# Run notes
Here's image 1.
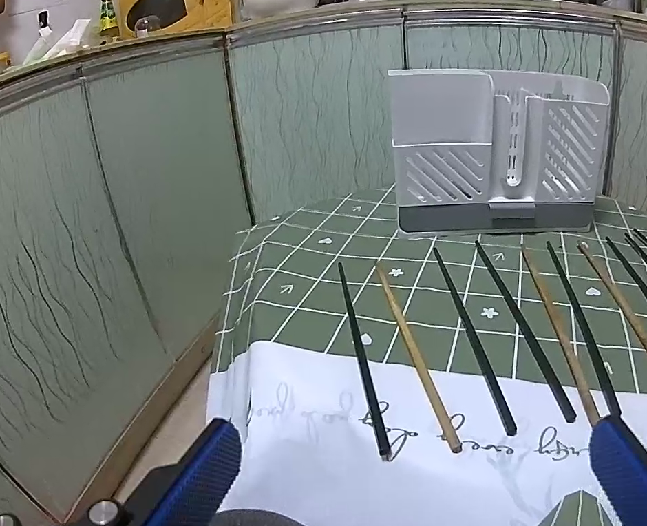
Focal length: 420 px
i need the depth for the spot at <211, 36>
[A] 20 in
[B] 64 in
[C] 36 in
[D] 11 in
[C]
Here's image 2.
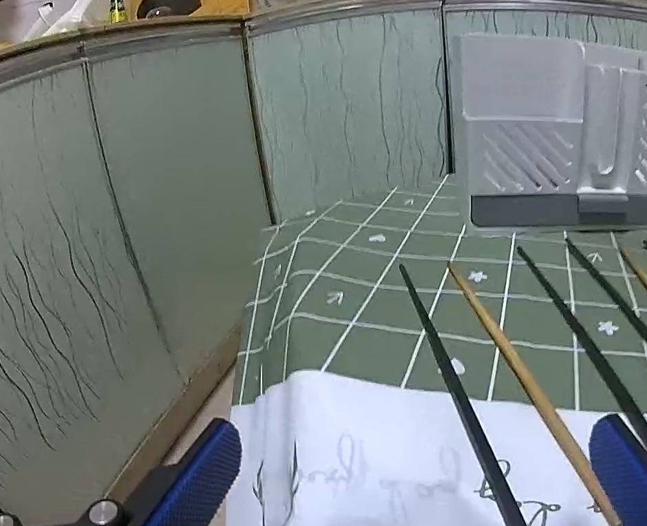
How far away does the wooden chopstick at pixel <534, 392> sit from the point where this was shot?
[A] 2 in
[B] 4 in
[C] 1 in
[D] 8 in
[D]
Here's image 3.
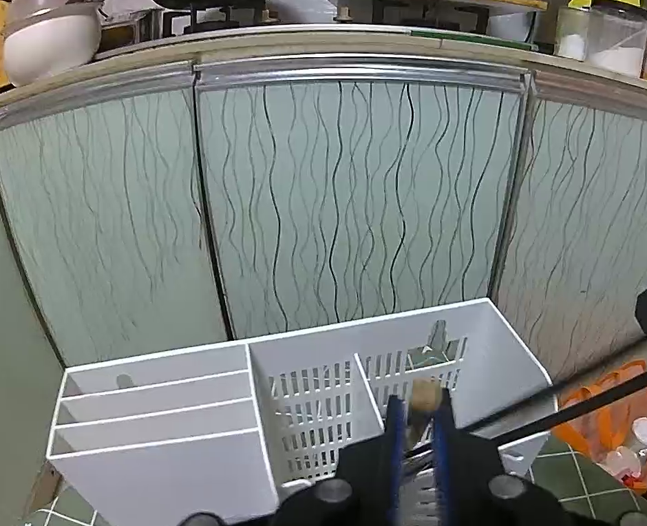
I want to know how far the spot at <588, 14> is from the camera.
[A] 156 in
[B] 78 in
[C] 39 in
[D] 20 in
[D]
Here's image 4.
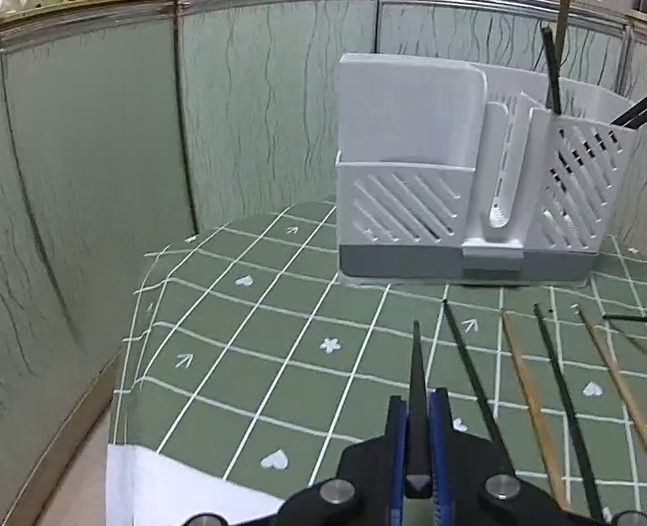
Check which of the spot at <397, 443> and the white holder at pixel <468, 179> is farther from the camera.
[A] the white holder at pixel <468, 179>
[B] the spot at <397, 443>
[A]
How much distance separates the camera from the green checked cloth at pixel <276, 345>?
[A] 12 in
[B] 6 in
[A]
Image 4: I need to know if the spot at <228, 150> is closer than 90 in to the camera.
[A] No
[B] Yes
[B]
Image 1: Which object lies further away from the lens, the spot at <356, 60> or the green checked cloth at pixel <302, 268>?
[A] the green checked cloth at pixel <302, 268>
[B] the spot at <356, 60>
[B]
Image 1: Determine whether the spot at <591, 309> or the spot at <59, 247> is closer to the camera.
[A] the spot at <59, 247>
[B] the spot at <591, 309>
[B]
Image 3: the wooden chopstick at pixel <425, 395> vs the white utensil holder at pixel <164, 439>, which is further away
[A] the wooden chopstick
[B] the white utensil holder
[B]
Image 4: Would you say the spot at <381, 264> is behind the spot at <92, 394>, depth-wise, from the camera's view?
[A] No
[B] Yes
[A]
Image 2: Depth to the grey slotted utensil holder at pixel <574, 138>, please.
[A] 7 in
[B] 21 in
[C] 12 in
[C]
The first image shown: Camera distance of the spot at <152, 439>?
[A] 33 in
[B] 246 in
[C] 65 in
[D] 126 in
[A]
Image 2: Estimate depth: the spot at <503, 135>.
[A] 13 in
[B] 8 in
[A]
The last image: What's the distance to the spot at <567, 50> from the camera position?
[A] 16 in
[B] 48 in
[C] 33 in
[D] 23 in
[D]
